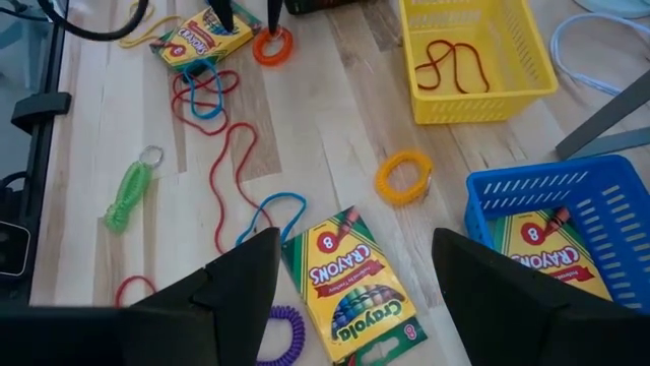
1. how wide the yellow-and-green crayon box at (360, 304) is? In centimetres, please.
7.0 cm
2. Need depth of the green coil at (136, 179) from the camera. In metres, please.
0.311 m
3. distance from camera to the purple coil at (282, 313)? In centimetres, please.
25.4 cm
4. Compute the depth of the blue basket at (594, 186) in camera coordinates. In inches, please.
9.5 in
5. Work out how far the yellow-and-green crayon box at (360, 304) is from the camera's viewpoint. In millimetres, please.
246 mm
